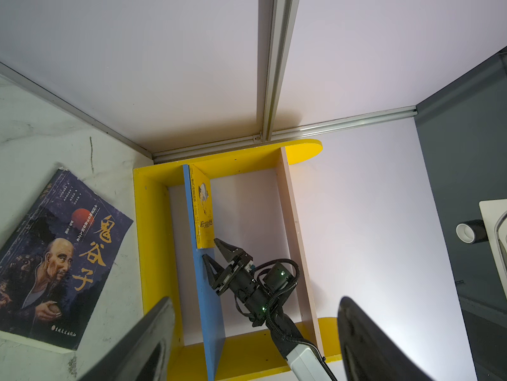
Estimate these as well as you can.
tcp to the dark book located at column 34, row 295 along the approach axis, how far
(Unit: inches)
4.9 inches forward.
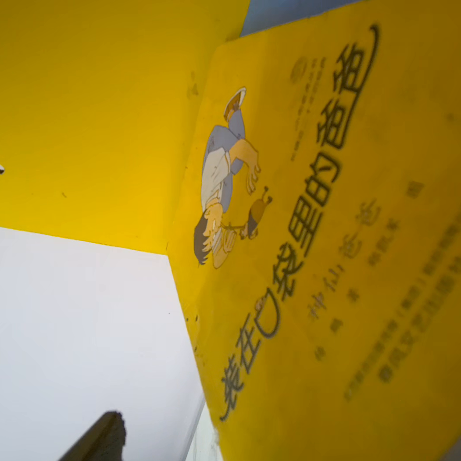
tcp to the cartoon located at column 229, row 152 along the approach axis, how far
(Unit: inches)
4.3 inches forward.
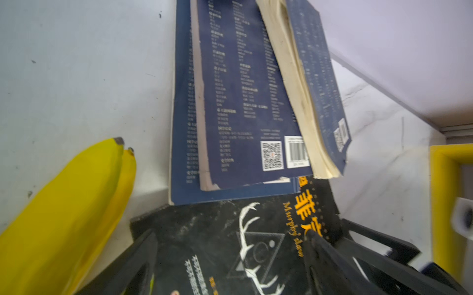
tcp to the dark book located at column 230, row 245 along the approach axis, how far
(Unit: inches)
1.4 inches forward.
